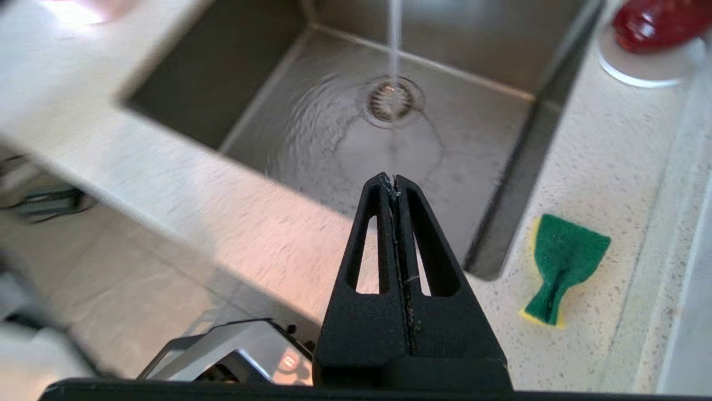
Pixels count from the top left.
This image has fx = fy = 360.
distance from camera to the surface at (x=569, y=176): 13.8 in.
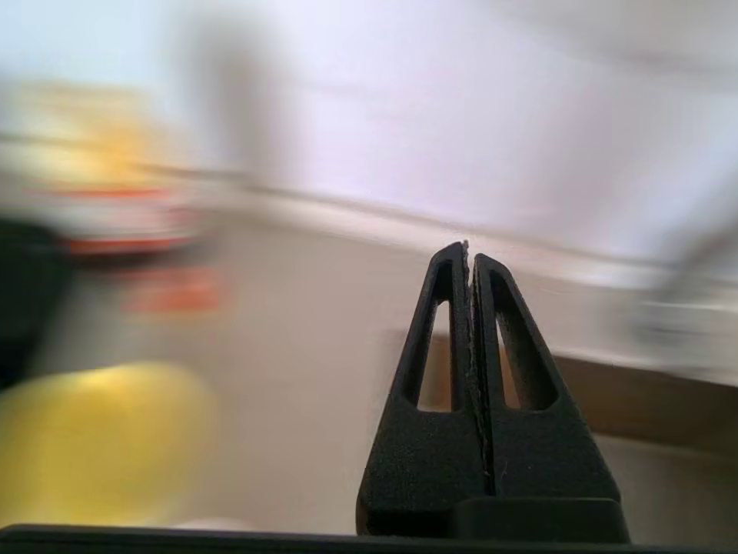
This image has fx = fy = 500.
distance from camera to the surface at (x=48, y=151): 19.4 in.
